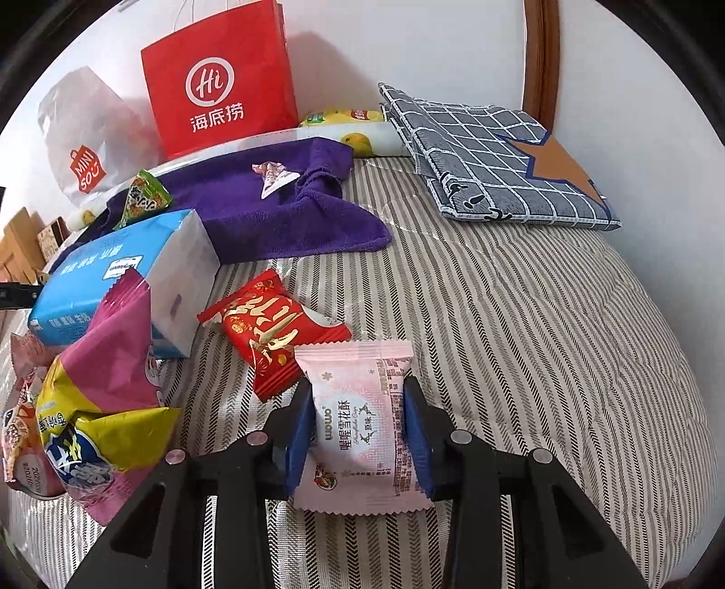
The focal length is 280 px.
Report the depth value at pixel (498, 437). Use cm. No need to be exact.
11 centimetres
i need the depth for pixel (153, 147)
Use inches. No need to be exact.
13 inches
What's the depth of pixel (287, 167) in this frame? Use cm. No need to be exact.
31 centimetres
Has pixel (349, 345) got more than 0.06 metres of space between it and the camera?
Yes
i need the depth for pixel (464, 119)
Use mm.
317 millimetres
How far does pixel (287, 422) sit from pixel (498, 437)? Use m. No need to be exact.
0.09 metres
